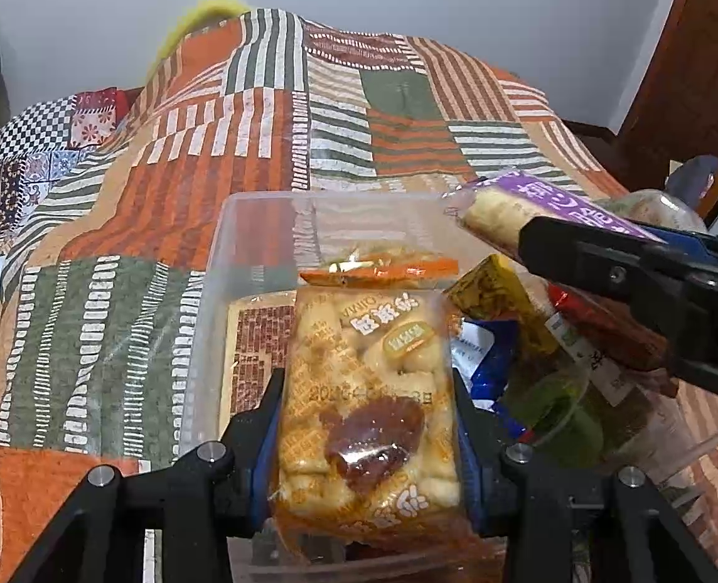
Operator: Can you tell how far the point at (533, 24) is from the camera? Tell me briefly.
Robot: Around 125.6 cm.
Operator: At what distance from the camera does the point at (253, 339) appear? Tell me briefly.
Robot: Somewhere near 14.1 cm.
Operator: How long would a straight line from the point at (253, 339) to the point at (607, 103) be? Tell me briefly.
Robot: The distance is about 237.7 cm.
Operator: Say which is nearer to the lens: the point at (307, 211) or the point at (607, 103). Tell me briefly.
Robot: The point at (307, 211), I think.
